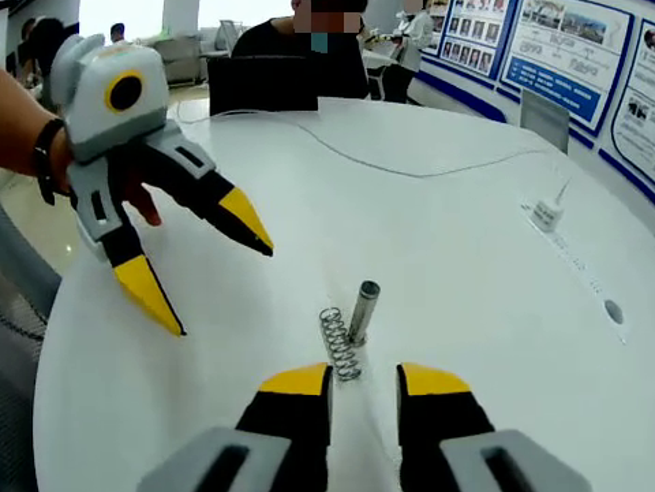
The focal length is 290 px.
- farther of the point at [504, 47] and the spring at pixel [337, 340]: point at [504, 47]
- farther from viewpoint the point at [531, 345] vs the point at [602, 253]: point at [602, 253]
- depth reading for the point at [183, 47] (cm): 307.4
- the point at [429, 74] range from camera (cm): 309.0
